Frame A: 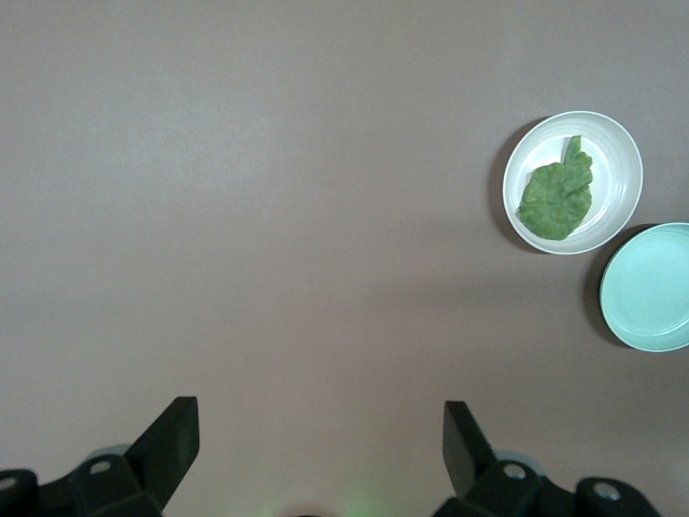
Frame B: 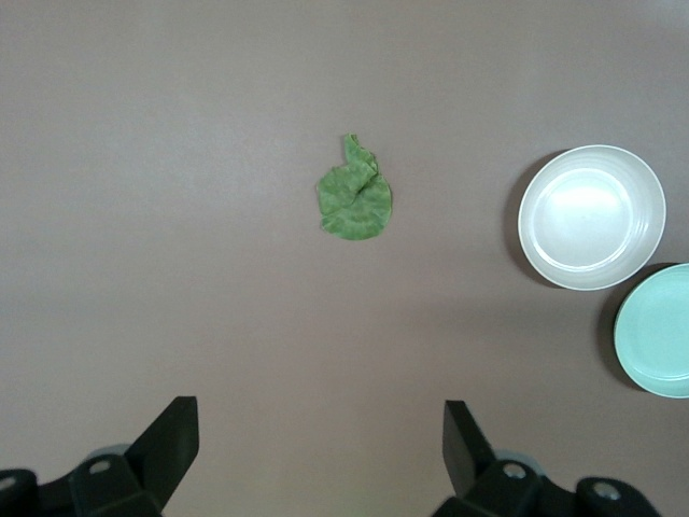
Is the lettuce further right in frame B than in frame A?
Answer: No.
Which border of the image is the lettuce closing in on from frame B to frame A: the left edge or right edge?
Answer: Right edge.
